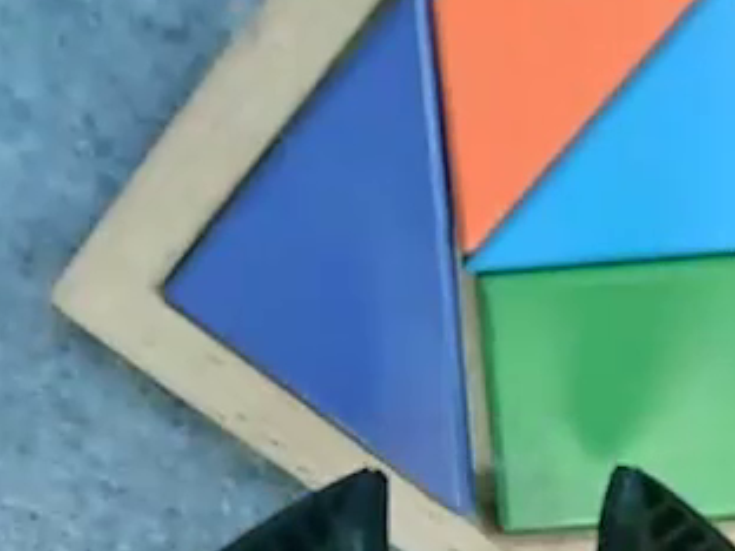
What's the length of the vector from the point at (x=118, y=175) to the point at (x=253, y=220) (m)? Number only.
0.019

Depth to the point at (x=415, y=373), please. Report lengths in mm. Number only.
146

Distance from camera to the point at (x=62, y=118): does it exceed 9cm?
Yes

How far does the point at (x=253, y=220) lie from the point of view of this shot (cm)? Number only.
13.9

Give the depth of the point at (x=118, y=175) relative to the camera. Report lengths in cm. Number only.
14.2

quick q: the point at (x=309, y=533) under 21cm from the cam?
Yes

